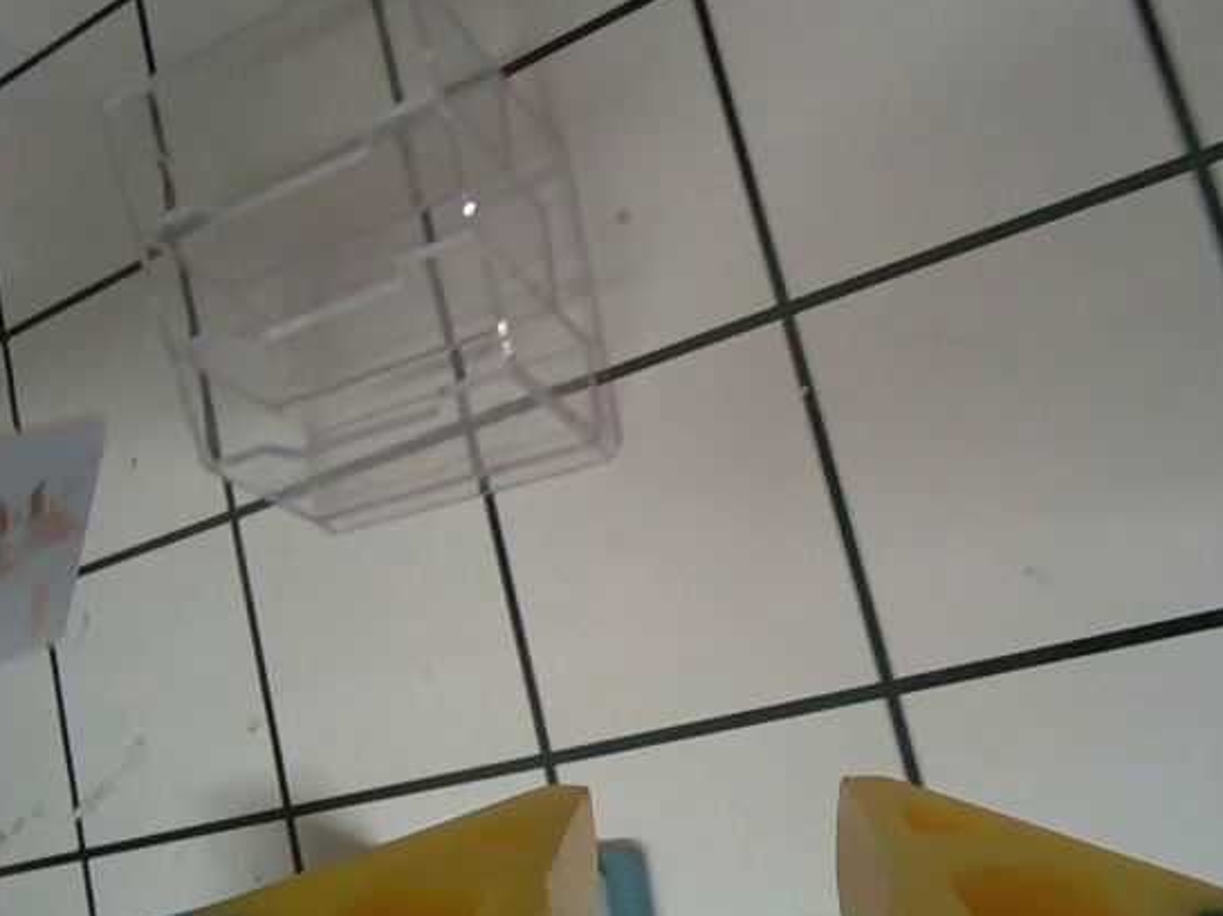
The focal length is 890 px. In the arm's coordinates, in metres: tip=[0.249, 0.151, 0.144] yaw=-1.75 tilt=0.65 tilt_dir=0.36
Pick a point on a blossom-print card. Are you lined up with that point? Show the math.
Blossom-print card: pixel (34, 472)
Spot straight below the gripper: (912, 684)
Error right in the picture ~ -0.323 m
Error up in the picture ~ 0.073 m
Picture right, in the arm's axes = (cos(yaw), sin(yaw)) = (cos(-1.75), sin(-1.75)) = (-0.178, -0.984)
Picture up, in the arm's axes = (-sin(yaw), cos(yaw)) = (0.984, -0.178)
Move = error right * picture right + error up * picture up = -0.323 * (-0.178, -0.984) + 0.073 * (0.984, -0.178) = (0.129, 0.305) m
Goal = tip + move = (0.249, 0.151) + (0.129, 0.305) = (0.378, 0.456) m
Length of the move = sqrt(0.129**2 + 0.305**2) = 0.331 m
Lined up (within 0.02 m)? 0.331 >= 0.02, so no
